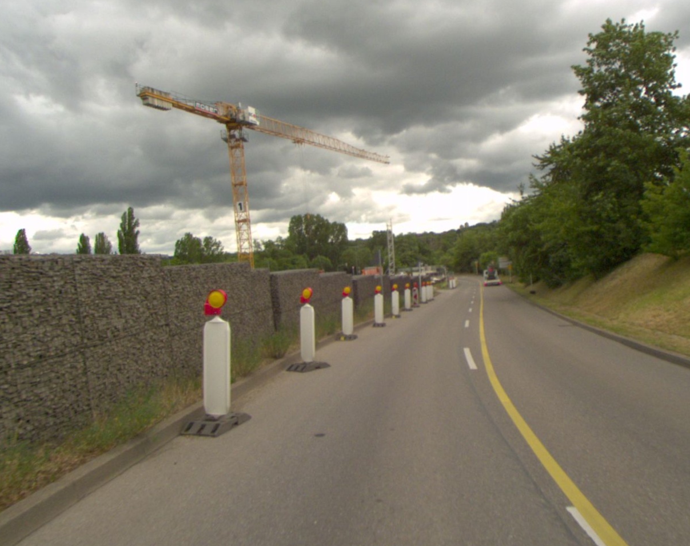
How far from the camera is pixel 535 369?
9.63 metres

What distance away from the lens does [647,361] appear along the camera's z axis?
9970 millimetres

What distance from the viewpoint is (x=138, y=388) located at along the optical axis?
6855mm

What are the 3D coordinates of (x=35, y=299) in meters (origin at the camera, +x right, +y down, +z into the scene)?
(-2.97, 0.27, 5.35)

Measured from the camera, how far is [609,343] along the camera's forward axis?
12659mm

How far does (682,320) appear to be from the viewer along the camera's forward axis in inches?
522

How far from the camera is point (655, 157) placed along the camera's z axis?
82.2 ft

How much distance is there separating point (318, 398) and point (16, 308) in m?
4.15

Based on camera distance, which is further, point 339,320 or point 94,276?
point 339,320

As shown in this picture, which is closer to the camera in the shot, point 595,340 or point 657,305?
point 595,340

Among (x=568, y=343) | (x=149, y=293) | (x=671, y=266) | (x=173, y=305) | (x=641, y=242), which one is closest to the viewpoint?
(x=149, y=293)

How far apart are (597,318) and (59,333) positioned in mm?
18126

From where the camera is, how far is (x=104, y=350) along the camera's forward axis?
6.33 m

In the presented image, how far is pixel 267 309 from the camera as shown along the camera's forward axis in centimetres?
1341

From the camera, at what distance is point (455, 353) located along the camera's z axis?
12158 millimetres

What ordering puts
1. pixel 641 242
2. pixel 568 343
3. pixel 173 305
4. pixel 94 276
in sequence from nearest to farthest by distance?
pixel 94 276
pixel 173 305
pixel 568 343
pixel 641 242

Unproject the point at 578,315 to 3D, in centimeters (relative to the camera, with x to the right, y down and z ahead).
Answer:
(988, 179, 2099)

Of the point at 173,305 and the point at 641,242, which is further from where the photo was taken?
the point at 641,242

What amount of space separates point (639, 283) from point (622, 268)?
4.47m

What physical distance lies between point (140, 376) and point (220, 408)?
5.74 feet

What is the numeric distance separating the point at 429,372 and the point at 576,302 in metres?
20.0

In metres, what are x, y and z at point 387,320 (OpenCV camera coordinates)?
(2.04, 2.15, 23.04)

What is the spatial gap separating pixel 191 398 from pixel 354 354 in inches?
230
